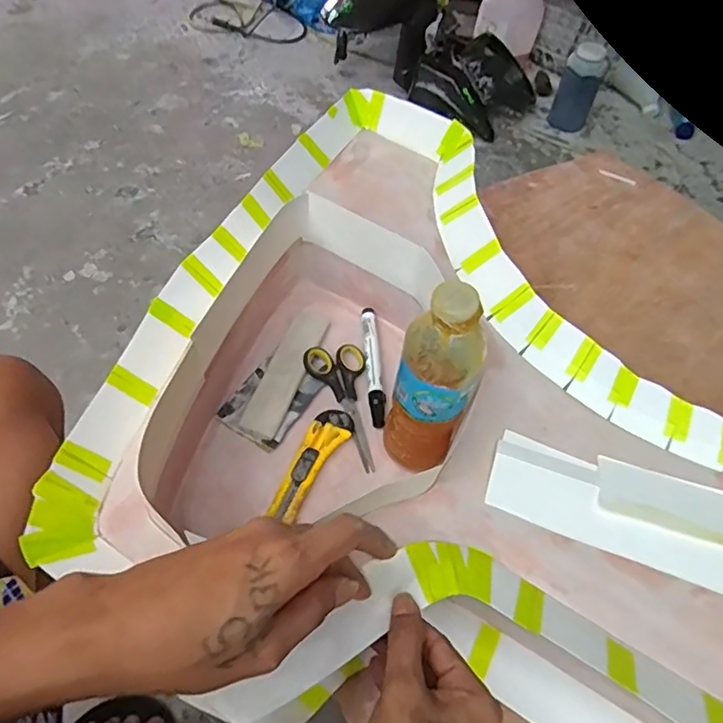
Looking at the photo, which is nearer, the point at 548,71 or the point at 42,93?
the point at 42,93

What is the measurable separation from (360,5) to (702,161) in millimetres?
918

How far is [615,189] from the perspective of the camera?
0.919 meters

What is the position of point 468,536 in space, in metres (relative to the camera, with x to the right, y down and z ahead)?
(0.079, 0.129, 0.431)

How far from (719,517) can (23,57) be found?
1.735 meters

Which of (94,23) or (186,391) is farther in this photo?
(94,23)

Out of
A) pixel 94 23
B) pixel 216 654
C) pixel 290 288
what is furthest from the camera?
pixel 94 23

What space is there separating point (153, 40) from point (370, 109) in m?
1.165

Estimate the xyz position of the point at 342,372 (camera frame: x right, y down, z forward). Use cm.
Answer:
(-2.0, 1.1, 58.8)

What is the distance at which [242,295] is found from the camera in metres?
0.517

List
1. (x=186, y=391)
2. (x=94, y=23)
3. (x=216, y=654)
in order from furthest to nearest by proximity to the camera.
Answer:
(x=94, y=23) > (x=186, y=391) > (x=216, y=654)

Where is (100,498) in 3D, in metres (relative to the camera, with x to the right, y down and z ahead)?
(-0.189, 0.099, 0.415)

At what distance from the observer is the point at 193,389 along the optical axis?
18.88 inches

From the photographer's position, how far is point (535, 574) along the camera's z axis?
41.8 centimetres

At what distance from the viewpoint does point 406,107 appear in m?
0.685

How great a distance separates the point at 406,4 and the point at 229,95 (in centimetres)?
48.0

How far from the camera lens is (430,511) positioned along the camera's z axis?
1.442 feet

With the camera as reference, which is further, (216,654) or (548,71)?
(548,71)

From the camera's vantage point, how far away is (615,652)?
1.237 feet

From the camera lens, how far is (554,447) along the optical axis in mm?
476

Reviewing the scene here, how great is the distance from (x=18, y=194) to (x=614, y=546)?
124.6cm

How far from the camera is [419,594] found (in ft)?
1.268
